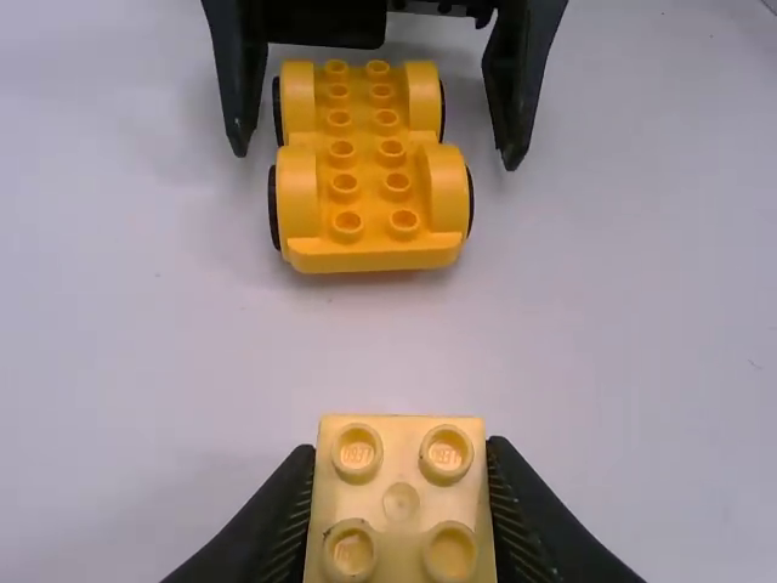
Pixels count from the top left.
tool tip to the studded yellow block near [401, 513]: 0.6 inches
